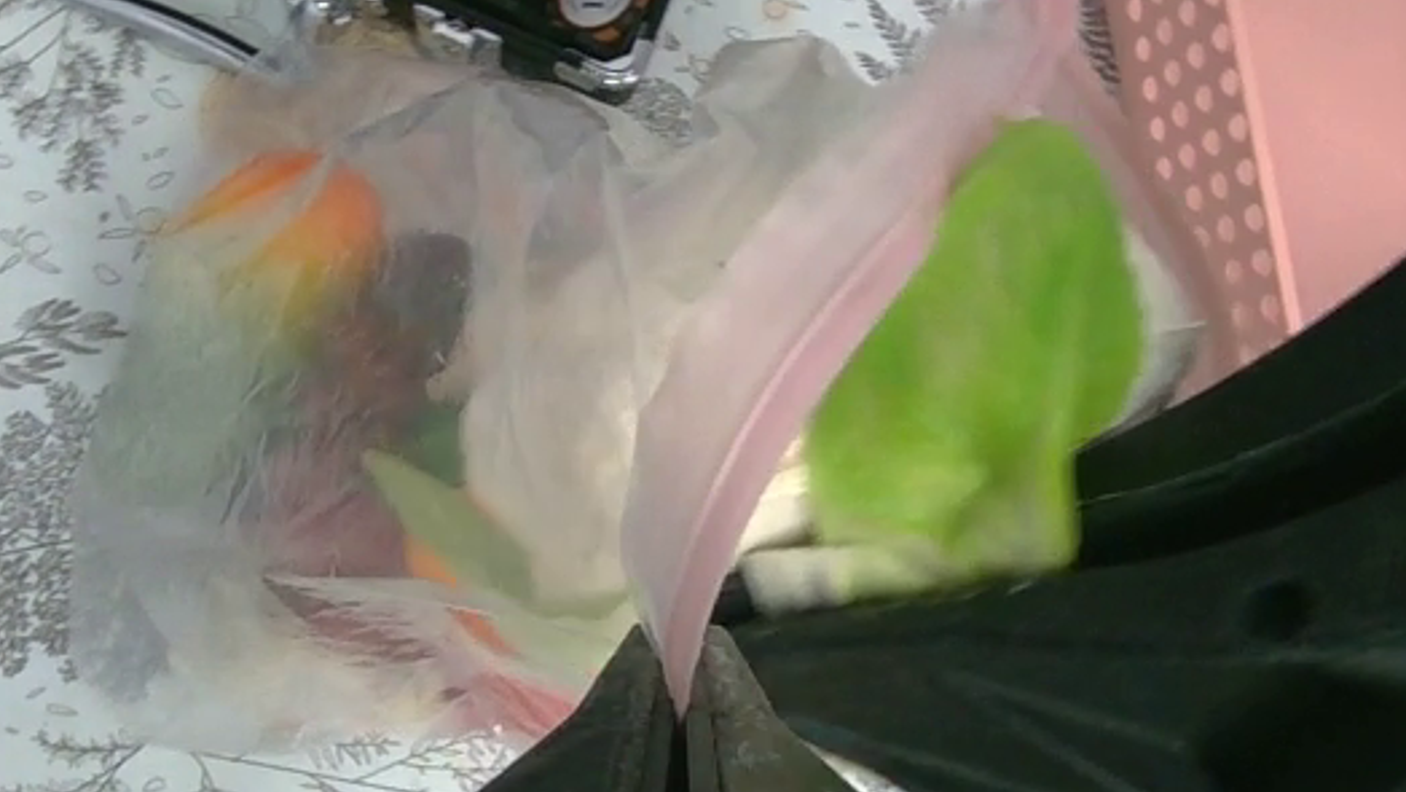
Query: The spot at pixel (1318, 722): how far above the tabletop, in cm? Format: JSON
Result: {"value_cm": 28.3}
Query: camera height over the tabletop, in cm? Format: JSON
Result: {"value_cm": 40.8}
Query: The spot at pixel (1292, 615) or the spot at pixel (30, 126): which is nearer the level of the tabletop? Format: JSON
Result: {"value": "spot at pixel (30, 126)"}
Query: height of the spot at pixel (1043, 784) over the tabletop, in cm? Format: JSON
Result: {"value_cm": 25.6}
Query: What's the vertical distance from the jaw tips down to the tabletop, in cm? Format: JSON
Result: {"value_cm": 26.0}
